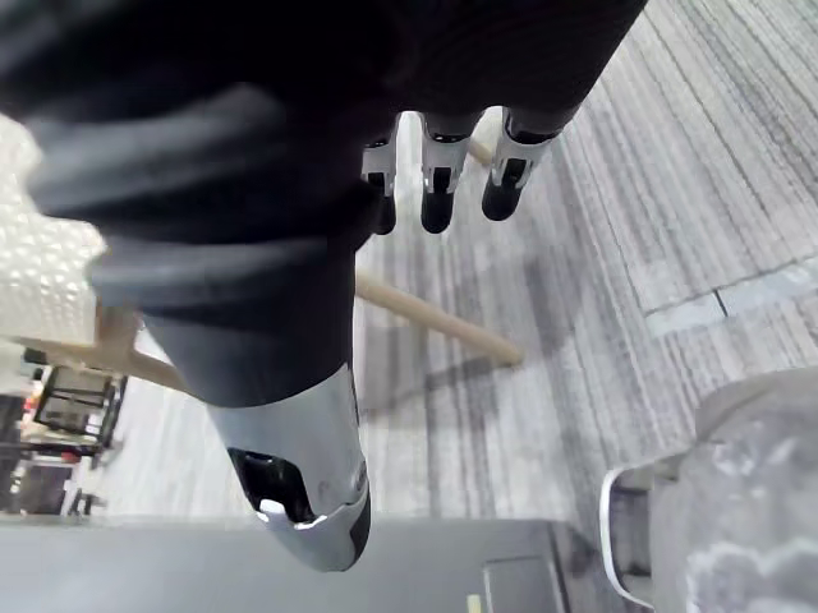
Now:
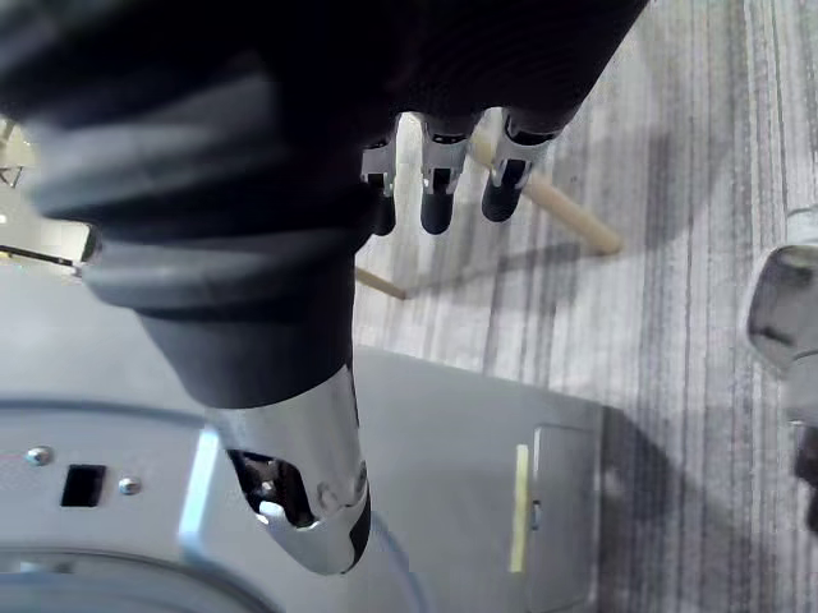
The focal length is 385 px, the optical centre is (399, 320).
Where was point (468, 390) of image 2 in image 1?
[405, 540]
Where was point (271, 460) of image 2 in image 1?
on the gripper
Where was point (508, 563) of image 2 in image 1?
out of view
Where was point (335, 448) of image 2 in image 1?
on the gripper
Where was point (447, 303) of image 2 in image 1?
[385, 428]
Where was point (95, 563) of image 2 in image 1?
out of view
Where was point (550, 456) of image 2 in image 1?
[508, 594]
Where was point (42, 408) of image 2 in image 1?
out of view
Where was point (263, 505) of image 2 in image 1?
on the gripper
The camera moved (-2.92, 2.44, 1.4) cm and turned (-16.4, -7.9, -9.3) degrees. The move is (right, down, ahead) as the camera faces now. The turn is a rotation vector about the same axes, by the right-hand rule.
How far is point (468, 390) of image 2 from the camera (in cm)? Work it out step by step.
In image 1: (405, 540)
Lens distortion: small
With the camera's turn undone = (405, 540) rotated by (16.4, 7.9, 9.3) degrees = (431, 415)
Shift in x = 431 − 468 = -37 px
Pixels from centre = 431 − 399 = 32 px
Depth = (focal length × move right − pixels from centre × move ahead) / shift = (385 × (-2.92) − 32 × 1.4) / (-37) = (-1124.2 − 44.8) / (-37) = -1169 / (-37) = 31.6 cm
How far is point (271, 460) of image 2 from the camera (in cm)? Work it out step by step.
In image 1: it moves with the camera, so can't triangulate
Depth by eye ≈ 7.0 cm
